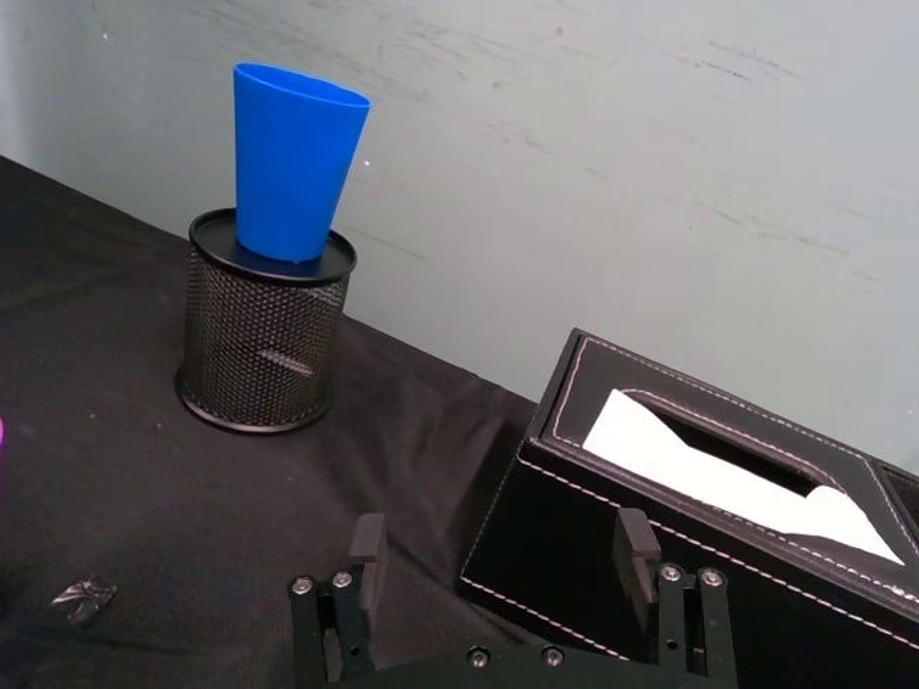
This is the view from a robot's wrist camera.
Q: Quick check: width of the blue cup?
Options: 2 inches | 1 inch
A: 2 inches
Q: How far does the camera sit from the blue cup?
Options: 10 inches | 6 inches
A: 10 inches
